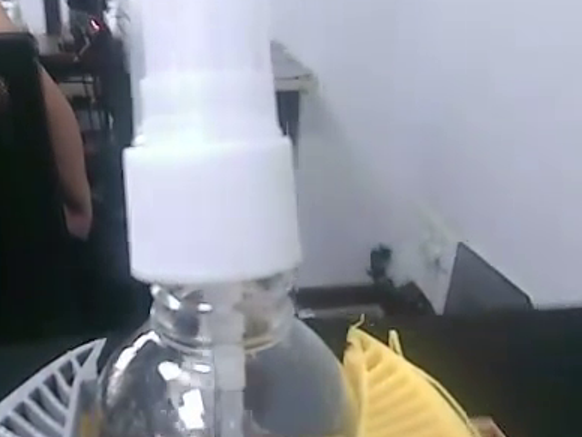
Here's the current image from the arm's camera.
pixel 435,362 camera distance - 0.463 metres
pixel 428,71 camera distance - 1.496 metres
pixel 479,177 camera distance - 1.334 metres
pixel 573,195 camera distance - 1.079 metres
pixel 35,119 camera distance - 0.610 metres
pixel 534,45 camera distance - 1.144 metres
